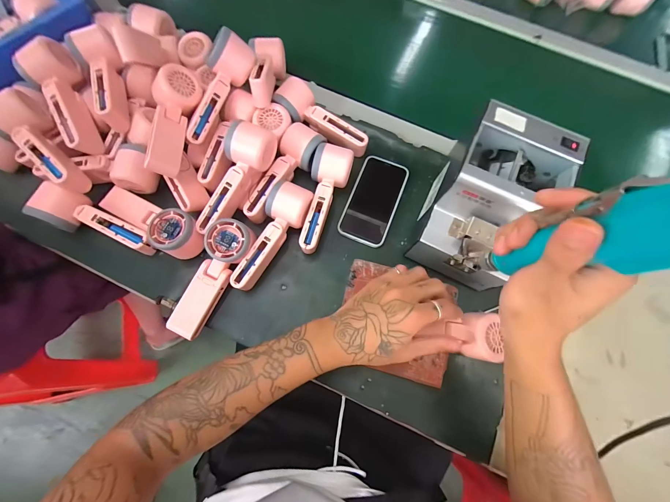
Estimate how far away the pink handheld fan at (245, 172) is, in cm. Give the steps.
Opposite edges: (240, 121), (203, 233)
True size ≈ 16.8 cm
Size in the image = √((240 − 203)² + (233 − 121)²) = 118 px
Focal length ≈ 290 px
Depth = focal length × true size / size in the image = 290 × 16.8 / 118 = 41.3 cm
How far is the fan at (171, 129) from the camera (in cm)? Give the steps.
Opposite edges: (184, 67), (152, 171)
True size ≈ 15.4 cm
Size in the image = √((184 − 152)² + (171 − 67)²) = 109 px
Depth = focal length × true size / size in the image = 290 × 15.4 / 109 = 41.0 cm
